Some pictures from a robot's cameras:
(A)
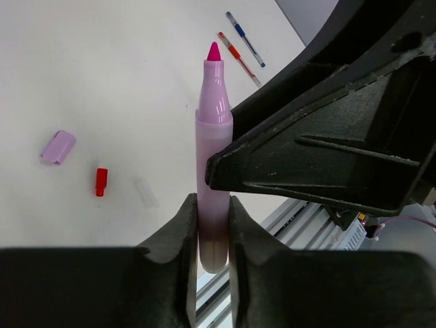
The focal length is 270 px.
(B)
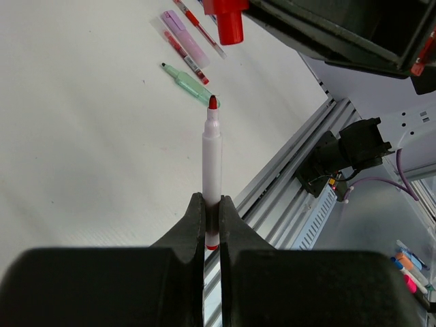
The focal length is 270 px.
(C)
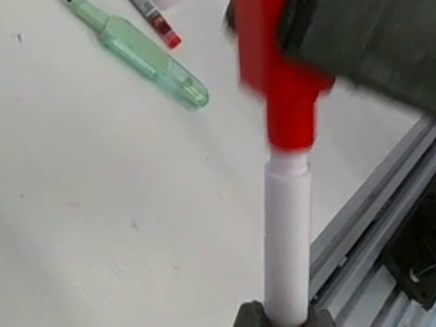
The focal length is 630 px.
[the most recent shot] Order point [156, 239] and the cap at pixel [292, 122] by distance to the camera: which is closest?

cap at pixel [292, 122]

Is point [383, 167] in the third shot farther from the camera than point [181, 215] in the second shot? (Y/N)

Y.

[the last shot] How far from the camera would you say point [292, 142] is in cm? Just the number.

10.7

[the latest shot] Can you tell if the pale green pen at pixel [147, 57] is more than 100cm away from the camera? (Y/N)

N.

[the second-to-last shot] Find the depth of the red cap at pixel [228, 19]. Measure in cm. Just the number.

9.0

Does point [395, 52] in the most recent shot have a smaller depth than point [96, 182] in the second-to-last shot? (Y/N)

Y.

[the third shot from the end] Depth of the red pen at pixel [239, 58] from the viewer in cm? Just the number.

56.1

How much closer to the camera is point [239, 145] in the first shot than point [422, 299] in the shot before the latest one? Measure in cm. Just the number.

49.5

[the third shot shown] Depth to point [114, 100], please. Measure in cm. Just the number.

43.6

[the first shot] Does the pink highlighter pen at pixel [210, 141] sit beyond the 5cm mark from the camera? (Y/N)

Y.

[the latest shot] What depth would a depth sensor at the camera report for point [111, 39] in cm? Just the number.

44.5

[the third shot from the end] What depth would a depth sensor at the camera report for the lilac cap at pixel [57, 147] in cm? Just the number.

30.9

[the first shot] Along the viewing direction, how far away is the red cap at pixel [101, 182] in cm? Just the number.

32.3

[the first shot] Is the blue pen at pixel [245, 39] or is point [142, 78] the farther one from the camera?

blue pen at pixel [245, 39]

